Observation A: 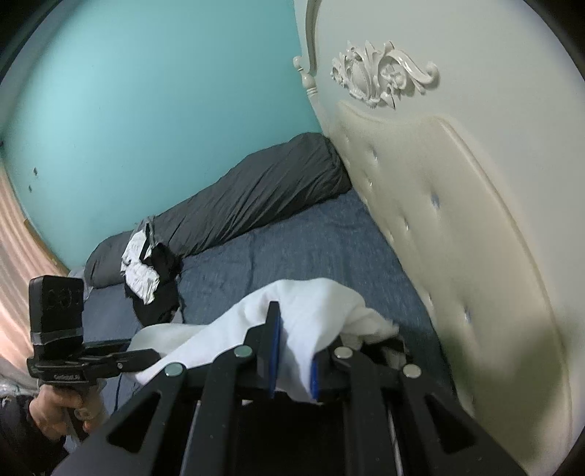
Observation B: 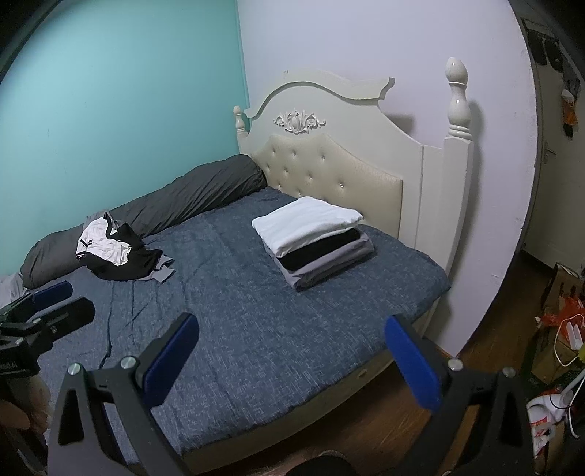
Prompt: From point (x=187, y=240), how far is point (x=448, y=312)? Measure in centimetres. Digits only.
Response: 107.8

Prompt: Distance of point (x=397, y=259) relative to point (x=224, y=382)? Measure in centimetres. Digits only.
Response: 51.4

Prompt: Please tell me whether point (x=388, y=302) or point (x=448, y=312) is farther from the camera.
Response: point (x=448, y=312)

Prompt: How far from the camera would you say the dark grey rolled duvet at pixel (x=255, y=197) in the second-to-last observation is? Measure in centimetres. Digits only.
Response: 73.5

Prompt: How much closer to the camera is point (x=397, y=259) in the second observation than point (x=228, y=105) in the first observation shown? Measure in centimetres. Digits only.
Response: 19.2

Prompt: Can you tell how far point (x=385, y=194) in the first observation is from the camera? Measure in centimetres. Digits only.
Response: 36.6

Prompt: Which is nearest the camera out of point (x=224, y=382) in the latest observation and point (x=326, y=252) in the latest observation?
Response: point (x=224, y=382) in the latest observation

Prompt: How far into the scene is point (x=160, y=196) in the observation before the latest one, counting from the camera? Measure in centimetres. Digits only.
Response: 101.4

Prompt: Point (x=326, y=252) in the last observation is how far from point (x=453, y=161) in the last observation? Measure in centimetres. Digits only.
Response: 38.1

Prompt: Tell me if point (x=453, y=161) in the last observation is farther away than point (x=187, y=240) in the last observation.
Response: No

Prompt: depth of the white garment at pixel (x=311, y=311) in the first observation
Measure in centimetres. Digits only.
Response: 9.7

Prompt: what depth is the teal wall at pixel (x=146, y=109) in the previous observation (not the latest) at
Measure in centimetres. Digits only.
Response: 70.9

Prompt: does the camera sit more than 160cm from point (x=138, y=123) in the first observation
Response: No

